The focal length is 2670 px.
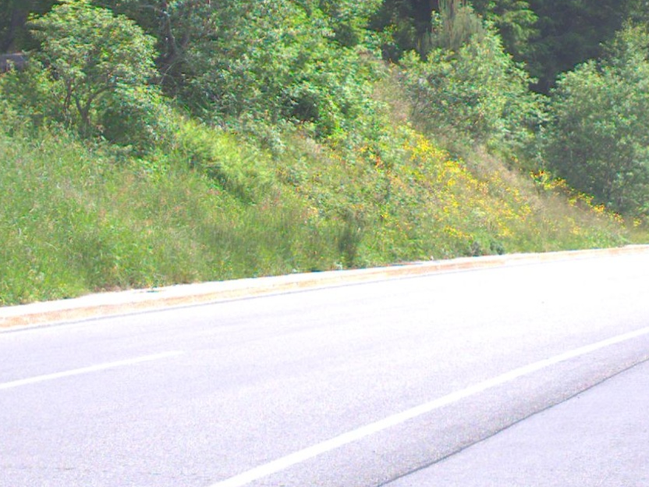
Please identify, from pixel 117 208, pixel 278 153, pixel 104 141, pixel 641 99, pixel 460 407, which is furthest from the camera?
pixel 641 99

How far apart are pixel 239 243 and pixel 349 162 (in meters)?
10.6

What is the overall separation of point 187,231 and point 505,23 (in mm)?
27151

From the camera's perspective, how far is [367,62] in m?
54.2

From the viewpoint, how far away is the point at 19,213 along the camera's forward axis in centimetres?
3530

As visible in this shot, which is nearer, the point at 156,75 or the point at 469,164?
the point at 156,75

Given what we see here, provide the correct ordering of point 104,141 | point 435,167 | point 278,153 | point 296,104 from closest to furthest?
point 104,141 < point 278,153 < point 296,104 < point 435,167

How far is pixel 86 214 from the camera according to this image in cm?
3786

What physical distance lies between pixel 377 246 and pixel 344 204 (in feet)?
8.47

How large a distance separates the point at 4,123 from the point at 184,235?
149 inches

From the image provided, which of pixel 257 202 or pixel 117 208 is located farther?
pixel 257 202

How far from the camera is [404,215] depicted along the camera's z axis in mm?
50922

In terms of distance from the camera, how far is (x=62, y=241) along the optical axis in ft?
118

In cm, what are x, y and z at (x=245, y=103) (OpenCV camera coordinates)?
(-151, -265, 5090)

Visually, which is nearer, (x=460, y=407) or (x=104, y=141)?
(x=460, y=407)

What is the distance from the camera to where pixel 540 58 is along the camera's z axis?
7455 cm

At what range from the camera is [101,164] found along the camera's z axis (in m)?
41.3

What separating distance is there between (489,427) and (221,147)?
30.5 meters

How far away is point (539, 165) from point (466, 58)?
6.32m

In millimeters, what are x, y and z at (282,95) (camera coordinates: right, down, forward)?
(-817, -2895, 52564)

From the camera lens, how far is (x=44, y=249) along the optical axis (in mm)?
35124

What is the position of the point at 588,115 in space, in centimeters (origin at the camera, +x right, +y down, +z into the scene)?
(685, -328, 6914)

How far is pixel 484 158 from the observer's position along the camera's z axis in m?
60.8
